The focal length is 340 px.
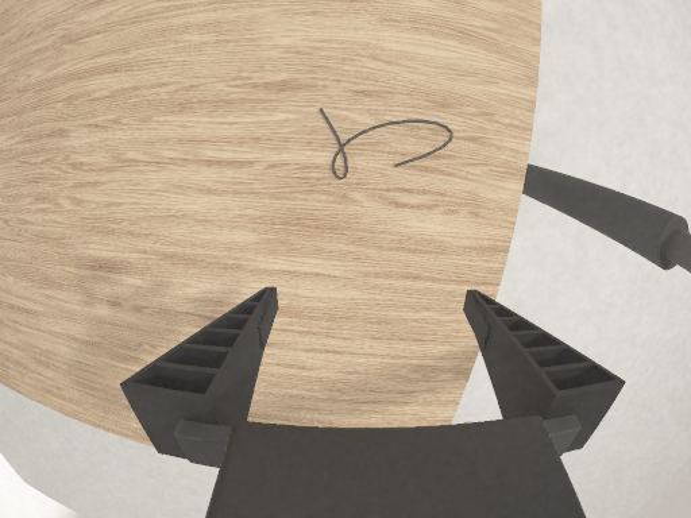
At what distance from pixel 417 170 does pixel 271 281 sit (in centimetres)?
21.0

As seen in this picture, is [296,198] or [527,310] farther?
[527,310]

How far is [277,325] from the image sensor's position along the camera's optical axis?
42.1 centimetres

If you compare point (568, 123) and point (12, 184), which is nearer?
point (12, 184)

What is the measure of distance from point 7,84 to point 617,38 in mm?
1768

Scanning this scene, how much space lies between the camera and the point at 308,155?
34.2 cm

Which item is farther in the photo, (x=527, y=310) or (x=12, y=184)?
(x=527, y=310)

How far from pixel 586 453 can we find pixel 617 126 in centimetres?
217.0

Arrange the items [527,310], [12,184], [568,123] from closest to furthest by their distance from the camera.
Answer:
[12,184] < [568,123] < [527,310]

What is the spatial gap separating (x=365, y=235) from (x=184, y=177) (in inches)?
8.58

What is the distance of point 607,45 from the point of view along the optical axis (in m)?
0.833

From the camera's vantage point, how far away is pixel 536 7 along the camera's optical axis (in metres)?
0.267

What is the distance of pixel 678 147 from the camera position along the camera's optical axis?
37.41 inches

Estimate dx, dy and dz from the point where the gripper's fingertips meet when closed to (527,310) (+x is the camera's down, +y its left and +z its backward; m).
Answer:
(0.197, -0.737, -1.106)

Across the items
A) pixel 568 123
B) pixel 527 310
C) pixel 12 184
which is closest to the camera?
pixel 12 184

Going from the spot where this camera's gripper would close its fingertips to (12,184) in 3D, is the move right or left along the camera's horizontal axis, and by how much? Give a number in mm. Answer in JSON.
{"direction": "left", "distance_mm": 542}

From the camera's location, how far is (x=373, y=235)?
374 mm

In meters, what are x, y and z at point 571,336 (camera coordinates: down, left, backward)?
(0.361, -1.051, -1.308)

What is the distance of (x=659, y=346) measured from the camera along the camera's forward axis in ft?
4.459

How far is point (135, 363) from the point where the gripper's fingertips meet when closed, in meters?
0.494

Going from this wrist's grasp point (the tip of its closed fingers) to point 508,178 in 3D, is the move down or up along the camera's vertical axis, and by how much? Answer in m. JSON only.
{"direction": "up", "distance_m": 0.109}

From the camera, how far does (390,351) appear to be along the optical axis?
1.424 feet

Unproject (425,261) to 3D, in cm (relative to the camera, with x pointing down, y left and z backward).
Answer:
(0.2, -9.3, -38.5)

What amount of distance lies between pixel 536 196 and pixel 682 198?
1183 mm

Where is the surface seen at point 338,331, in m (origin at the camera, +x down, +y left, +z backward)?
(0.091, 0.009, -0.423)

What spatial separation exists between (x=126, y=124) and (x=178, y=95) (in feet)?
0.265

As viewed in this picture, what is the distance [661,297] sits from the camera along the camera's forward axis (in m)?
1.235
